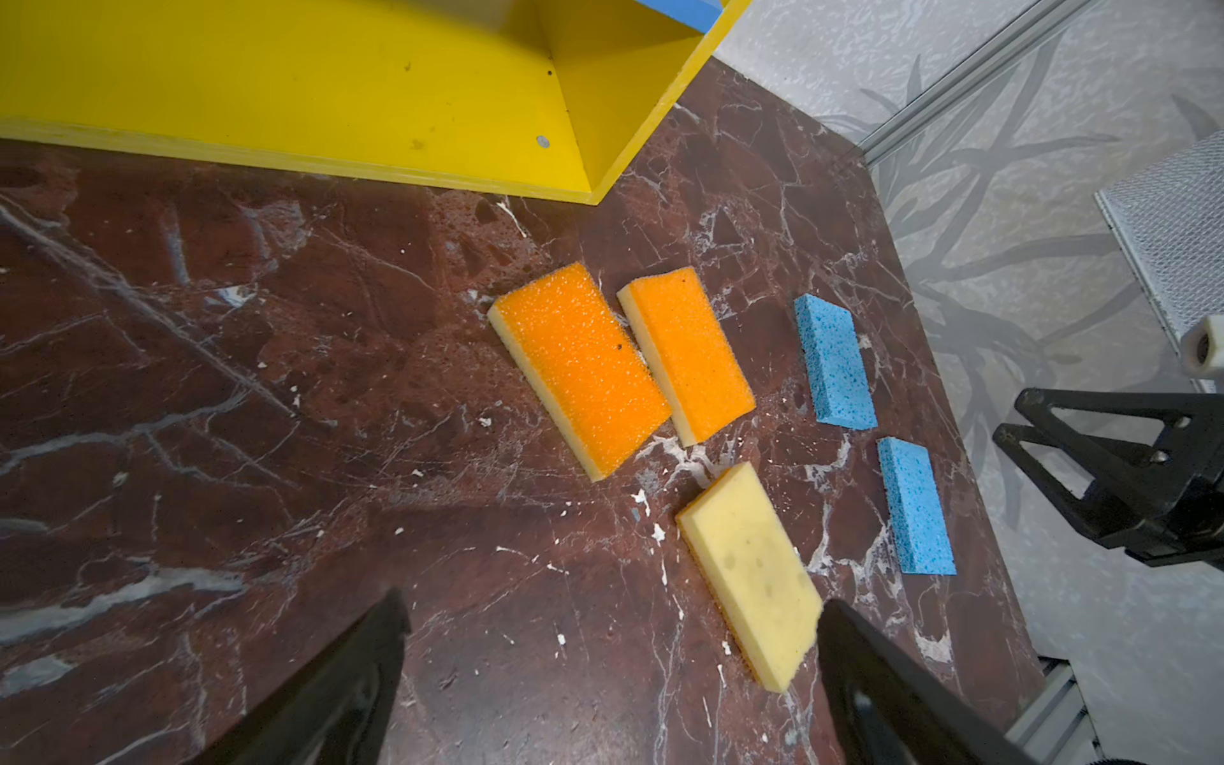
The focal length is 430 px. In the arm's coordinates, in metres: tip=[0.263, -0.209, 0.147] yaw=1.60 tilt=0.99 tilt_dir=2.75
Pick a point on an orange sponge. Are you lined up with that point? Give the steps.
Orange sponge: pixel (554, 322)
Going straight down, the gripper lands at: (449, 600)
Error right in the image ≈ 0.037 m
Error up in the image ≈ 0.140 m
Image right, in the arm's axes = (cos(yaw), sin(yaw)) = (cos(1.60), sin(1.60)) = (-0.029, 1.000)
Image up, in the arm's axes = (-sin(yaw), cos(yaw)) = (-1.000, -0.029)
Move = error right × image right + error up × image up = 0.037 × (-0.029, 1.000) + 0.140 × (-1.000, -0.029) = (-0.141, 0.033) m
Goal = tip + move = (0.263, -0.209) + (-0.141, 0.033) = (0.122, -0.176) m
Length of the move = √((-0.141)² + 0.033²) = 0.145 m
Lined up (within 0.02 m)? 0.145 ≥ 0.02, so no
